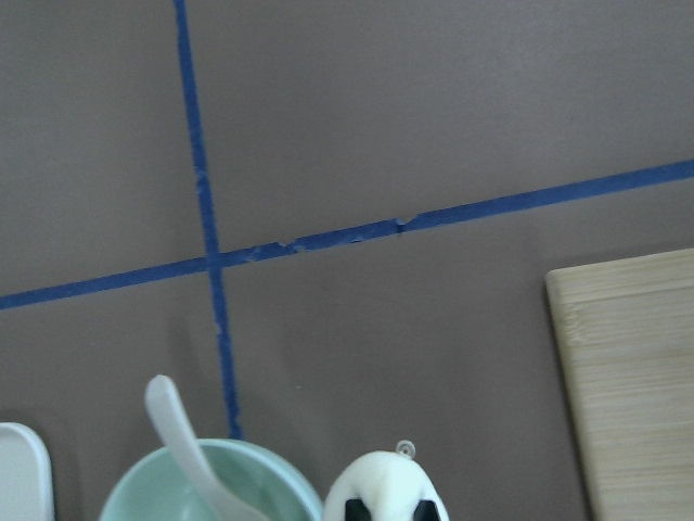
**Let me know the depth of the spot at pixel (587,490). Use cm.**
27.3

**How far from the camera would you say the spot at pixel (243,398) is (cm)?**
32.3

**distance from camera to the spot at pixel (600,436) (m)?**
0.260

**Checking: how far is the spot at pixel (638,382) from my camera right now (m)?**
0.259

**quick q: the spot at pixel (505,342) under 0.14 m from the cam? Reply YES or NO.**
NO.

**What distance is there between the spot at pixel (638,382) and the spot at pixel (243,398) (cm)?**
22.8

